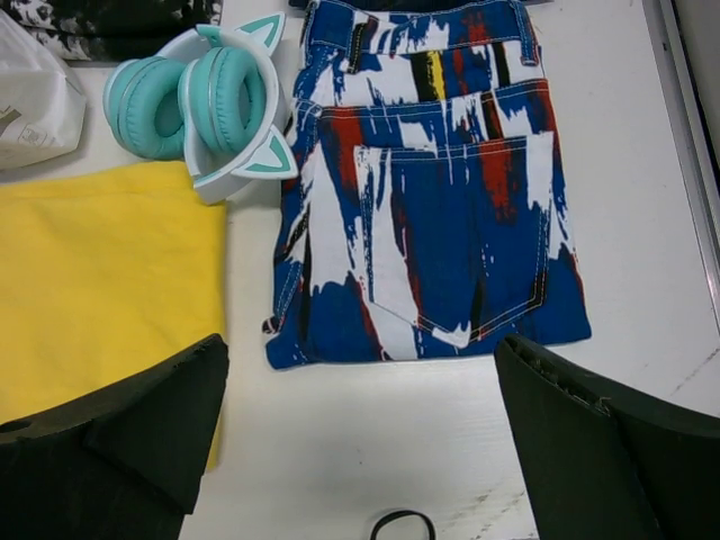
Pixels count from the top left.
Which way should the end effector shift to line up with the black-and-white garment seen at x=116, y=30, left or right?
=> left
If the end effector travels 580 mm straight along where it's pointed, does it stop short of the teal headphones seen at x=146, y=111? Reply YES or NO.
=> NO
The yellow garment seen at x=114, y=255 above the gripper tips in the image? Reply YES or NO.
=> YES
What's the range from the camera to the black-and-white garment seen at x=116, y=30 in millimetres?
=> 402
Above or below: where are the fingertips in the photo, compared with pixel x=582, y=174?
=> below
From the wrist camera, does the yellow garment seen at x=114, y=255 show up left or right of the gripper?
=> left
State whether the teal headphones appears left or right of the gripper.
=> left
